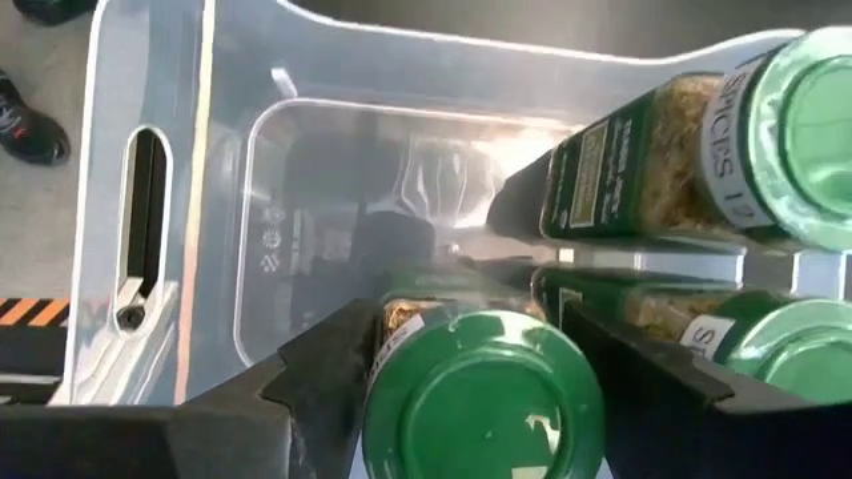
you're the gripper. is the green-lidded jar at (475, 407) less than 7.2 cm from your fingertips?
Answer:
Yes.
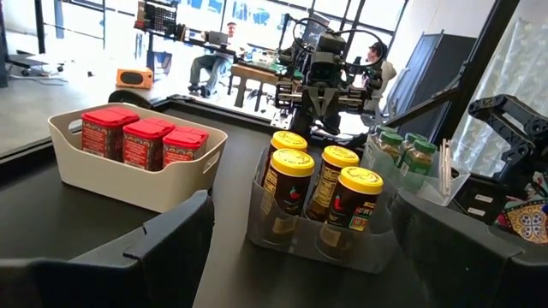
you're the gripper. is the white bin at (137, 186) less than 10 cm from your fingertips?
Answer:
No.
